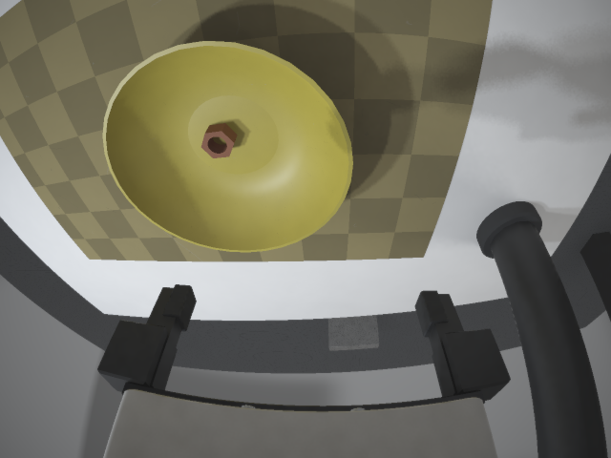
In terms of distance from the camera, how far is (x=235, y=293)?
45.8 centimetres

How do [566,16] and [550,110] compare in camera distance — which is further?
[550,110]

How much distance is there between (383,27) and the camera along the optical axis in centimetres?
17.3

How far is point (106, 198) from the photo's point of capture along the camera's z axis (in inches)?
11.98

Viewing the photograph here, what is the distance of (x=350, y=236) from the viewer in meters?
0.344

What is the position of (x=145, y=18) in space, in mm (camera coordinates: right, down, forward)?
(-118, -156, 162)

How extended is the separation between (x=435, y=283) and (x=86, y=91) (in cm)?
50.2

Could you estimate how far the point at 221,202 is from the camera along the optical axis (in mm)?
286

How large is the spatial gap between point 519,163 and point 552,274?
12.0 centimetres

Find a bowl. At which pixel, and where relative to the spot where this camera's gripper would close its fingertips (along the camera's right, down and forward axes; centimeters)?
(265,163), offset (-3.6, -9.1, 12.7)

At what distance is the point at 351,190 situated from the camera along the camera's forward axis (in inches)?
11.47

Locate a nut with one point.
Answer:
(216, 147)

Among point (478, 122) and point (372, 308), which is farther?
point (372, 308)

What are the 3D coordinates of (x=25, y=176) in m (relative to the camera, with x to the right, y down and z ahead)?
(-0.369, -0.070, 0.270)

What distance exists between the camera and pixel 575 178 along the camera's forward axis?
0.841ft

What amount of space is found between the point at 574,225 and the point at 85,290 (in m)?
2.707

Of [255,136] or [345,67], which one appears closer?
[345,67]

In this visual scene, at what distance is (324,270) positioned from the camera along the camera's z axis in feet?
1.315

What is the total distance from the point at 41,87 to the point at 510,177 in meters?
0.488
